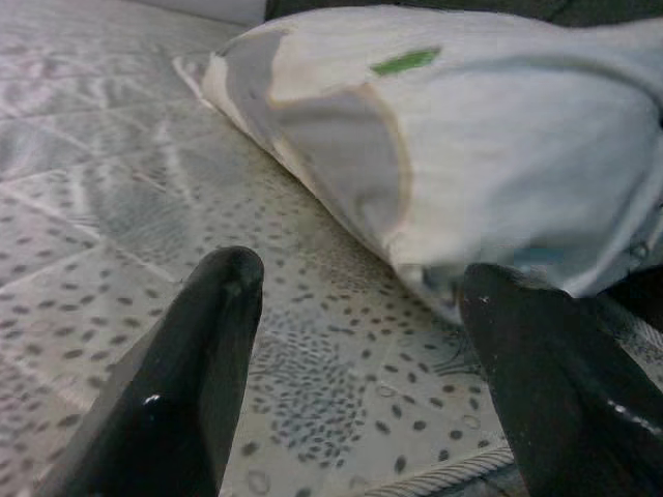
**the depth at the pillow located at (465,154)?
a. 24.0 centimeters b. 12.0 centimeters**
a.

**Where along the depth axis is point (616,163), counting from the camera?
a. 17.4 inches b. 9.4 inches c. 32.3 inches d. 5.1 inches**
b.

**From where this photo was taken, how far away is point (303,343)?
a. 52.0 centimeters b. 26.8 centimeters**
b.

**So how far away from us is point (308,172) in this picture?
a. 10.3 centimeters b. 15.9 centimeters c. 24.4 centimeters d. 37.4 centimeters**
d.

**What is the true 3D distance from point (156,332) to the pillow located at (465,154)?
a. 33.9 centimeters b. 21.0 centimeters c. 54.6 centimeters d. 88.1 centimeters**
b.

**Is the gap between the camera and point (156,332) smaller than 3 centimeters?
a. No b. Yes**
a.

